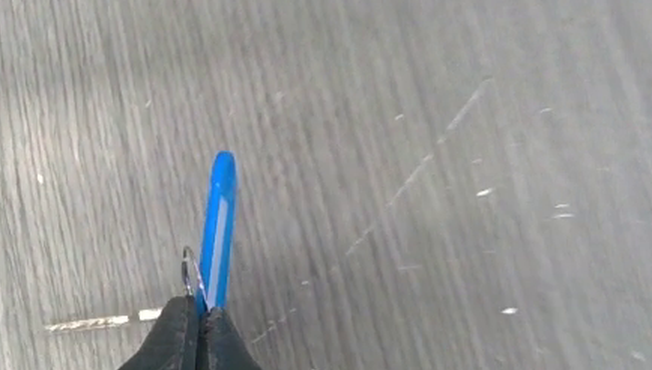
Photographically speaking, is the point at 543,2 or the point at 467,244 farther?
the point at 543,2

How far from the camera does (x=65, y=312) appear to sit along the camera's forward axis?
17.3 centimetres

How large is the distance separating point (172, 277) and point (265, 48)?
7.5cm

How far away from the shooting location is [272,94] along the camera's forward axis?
198mm

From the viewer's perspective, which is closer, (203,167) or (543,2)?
(203,167)

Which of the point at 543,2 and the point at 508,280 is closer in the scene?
the point at 508,280

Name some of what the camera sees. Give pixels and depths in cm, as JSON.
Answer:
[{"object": "blue-headed key", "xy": [221, 217], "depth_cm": 15.3}]

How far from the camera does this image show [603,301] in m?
0.197

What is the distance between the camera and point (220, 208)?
0.505 ft

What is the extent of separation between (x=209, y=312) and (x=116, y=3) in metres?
0.112

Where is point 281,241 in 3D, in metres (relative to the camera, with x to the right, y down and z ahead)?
(-0.013, 0.016, 0.188)

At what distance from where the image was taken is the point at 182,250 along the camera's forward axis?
182 mm

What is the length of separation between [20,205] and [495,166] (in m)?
0.140

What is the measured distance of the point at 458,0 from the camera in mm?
214

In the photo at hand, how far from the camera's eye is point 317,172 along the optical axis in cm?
19.4

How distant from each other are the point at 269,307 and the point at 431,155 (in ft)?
0.215

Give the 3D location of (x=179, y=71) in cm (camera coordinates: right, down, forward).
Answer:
(-4.5, -3.4, 19.6)

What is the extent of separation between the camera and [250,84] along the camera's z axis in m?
0.198
